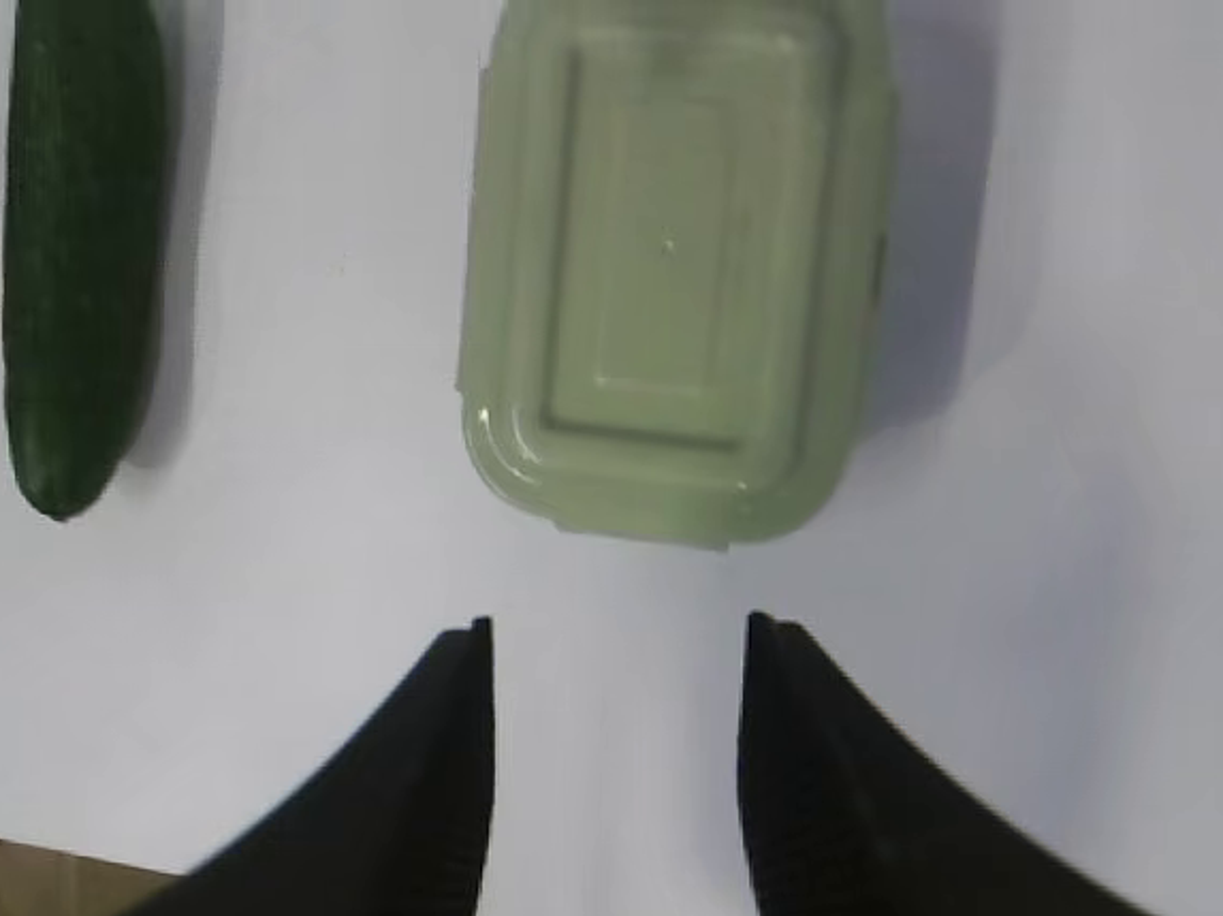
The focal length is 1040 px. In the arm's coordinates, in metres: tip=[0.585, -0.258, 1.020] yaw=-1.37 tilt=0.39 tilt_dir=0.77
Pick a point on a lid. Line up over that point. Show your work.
Lid: at (686, 159)
Where the gripper would land: (723, 519)
Offset right in the image ≈ -0.010 m
Offset up in the image ≈ 0.088 m
Image right, in the arm's axes = (cos(yaw), sin(yaw)) = (cos(-1.37), sin(-1.37)) = (0.199, -0.980)
Image up, in the arm's axes = (-sin(yaw), cos(yaw)) = (0.980, 0.199)
Move = offset right × image right + offset up × image up = -0.010 × (0.199, -0.980) + 0.088 × (0.980, 0.199) = (0.084, 0.027) m
Target = tip + move = (0.585, -0.258) + (0.084, 0.027) = (0.669, -0.231) m
Length of the move = √(0.084² + 0.027²) = 0.088 m
Already lined up (within 0.02 m)? 0.088 ≥ 0.02, so no
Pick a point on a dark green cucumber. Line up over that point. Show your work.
Dark green cucumber: at (88, 90)
Where the gripper would land: (723, 519)
Offset right in the image ≈ -0.190 m
Offset up in the image ≈ 0.119 m
Image right, in the arm's axes = (cos(yaw), sin(yaw)) = (cos(-1.37), sin(-1.37)) = (0.199, -0.980)
Image up, in the arm's axes = (-sin(yaw), cos(yaw)) = (0.980, 0.199)
Move = offset right × image right + offset up × image up = -0.190 × (0.199, -0.980) + 0.119 × (0.980, 0.199) = (0.079, 0.210) m
Target = tip + move = (0.585, -0.258) + (0.079, 0.210) = (0.664, -0.048) m
Length of the move = √(0.079² + 0.210²) = 0.224 m
Already lined up (within 0.02 m)? 0.224 ≥ 0.02, so no
